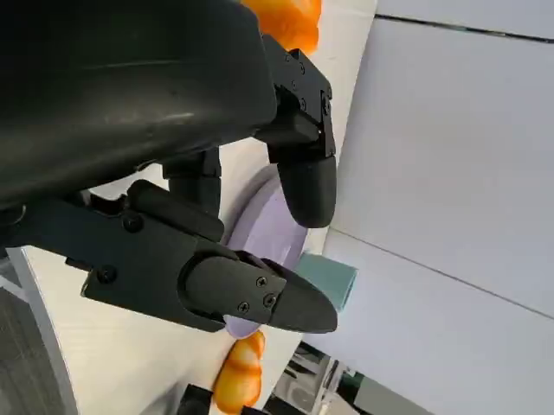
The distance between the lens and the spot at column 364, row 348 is 80.2 centimeters.
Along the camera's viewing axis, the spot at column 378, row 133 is 59.4 centimeters out.
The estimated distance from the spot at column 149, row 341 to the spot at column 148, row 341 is 0.2 centimeters.
